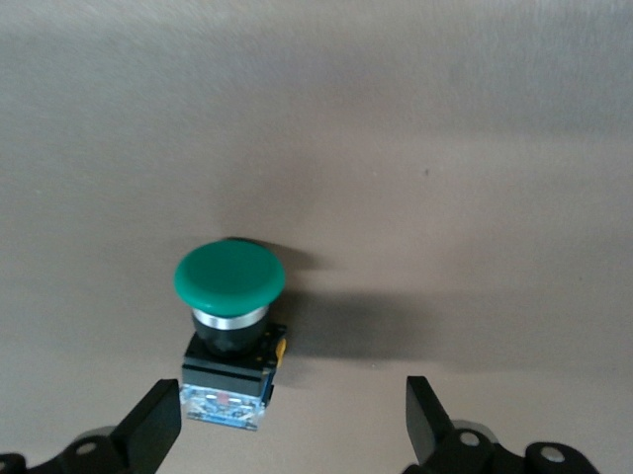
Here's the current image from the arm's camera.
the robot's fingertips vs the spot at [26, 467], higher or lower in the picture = higher
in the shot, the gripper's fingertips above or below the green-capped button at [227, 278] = below
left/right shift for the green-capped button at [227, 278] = left 22 millimetres
